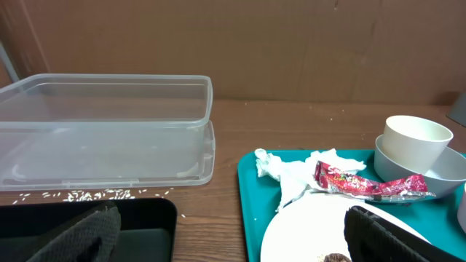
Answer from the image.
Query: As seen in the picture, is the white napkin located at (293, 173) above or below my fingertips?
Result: above
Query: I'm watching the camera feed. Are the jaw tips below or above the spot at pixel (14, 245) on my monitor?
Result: above
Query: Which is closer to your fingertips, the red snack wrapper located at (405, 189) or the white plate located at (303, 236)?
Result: the white plate
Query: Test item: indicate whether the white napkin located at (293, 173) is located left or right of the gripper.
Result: right
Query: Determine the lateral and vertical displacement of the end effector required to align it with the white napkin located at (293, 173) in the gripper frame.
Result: 0.087m right; 0.133m down
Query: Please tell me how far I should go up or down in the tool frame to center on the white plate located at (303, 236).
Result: 0.151m down
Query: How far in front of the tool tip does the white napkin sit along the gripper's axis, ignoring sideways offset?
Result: about 0.210m
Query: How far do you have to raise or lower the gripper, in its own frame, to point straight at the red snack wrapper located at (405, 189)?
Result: 0.120m down
